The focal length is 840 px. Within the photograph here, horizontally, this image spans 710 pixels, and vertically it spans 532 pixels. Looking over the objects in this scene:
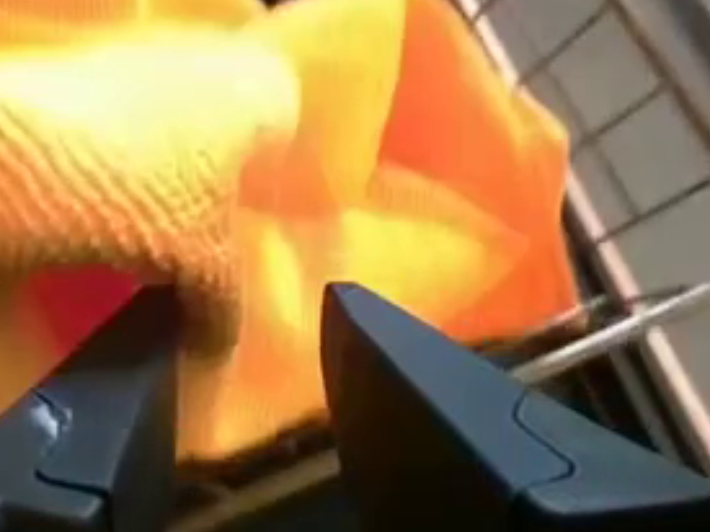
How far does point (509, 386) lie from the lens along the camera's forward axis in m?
0.08

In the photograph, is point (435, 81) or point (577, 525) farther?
point (435, 81)

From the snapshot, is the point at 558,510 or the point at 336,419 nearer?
the point at 558,510

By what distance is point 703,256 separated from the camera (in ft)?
4.91

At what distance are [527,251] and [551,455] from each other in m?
0.18

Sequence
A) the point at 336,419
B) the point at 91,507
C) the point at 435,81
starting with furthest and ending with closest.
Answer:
the point at 435,81
the point at 336,419
the point at 91,507

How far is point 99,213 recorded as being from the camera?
9.8 centimetres

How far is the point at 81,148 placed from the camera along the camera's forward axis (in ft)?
0.33

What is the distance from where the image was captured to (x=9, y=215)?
0.09m

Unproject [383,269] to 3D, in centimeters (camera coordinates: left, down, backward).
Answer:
(-0.6, 0.1, -21.1)

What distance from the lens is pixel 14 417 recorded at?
0.07m

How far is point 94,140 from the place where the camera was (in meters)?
0.10

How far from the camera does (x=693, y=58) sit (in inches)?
65.16

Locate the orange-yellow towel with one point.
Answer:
[246, 285]

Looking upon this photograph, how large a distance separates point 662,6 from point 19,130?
5.774 ft

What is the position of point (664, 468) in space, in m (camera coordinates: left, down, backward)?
(-0.023, 0.015, -0.071)

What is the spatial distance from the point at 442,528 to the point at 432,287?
0.14 meters
